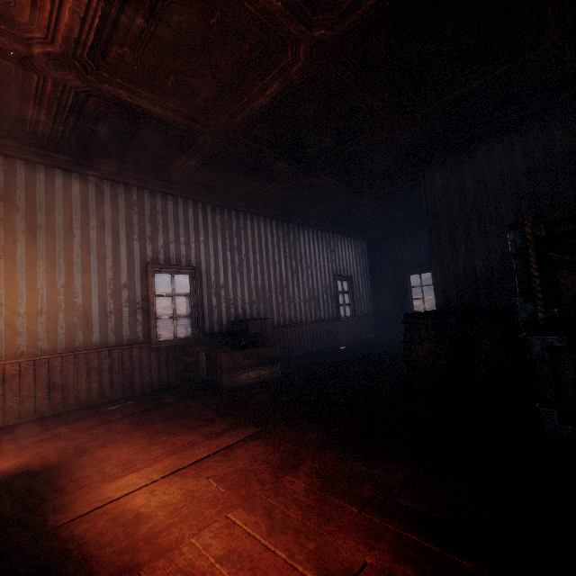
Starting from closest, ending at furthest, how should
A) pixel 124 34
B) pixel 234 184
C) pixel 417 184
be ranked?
pixel 124 34 → pixel 234 184 → pixel 417 184

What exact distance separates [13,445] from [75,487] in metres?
1.59

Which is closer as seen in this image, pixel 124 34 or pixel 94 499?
pixel 94 499

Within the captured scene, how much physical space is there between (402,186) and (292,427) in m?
6.13

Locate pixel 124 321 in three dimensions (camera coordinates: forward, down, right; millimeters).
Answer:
(5000, 586, -2836)

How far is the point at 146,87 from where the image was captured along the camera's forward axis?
3.39m

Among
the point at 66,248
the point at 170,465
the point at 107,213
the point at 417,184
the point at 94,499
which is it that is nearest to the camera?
the point at 94,499

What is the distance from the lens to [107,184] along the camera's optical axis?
5.06m

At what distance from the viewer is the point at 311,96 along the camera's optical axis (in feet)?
12.3

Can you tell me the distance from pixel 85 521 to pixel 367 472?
1.87 meters

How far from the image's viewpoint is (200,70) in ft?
10.5

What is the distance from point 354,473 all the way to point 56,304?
4.72 m

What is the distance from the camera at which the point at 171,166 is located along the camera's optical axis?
5.17 meters

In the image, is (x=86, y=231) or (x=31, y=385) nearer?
(x=31, y=385)

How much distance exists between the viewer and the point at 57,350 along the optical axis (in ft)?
14.1

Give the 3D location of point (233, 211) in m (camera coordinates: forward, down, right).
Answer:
(6.97, -1.84, -1.32)

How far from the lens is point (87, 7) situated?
2490 millimetres

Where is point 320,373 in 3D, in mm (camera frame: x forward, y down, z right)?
(5434, 1605, 620)

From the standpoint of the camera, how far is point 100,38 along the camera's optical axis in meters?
2.76

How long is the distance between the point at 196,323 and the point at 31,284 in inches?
104

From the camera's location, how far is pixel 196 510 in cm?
181

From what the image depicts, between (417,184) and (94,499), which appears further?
(417,184)

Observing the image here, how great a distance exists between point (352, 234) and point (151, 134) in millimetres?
7848
